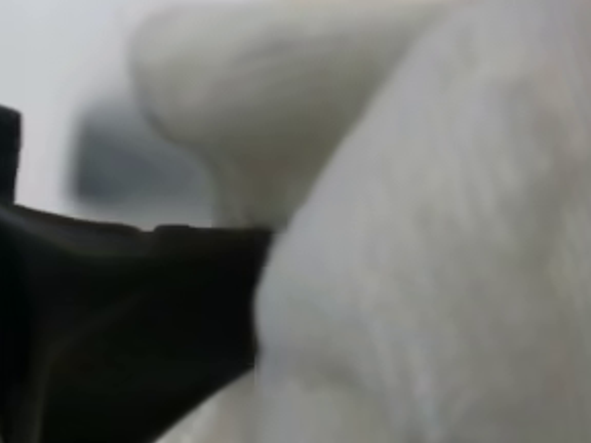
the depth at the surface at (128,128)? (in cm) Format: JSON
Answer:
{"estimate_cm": 23.4}
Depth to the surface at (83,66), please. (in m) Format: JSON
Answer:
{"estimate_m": 0.239}
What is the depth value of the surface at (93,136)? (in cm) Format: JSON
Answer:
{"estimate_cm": 24.1}
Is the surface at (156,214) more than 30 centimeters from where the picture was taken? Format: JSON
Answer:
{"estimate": false}
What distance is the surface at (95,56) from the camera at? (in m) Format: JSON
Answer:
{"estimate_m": 0.236}
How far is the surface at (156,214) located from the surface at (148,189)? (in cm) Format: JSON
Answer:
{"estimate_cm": 0.5}
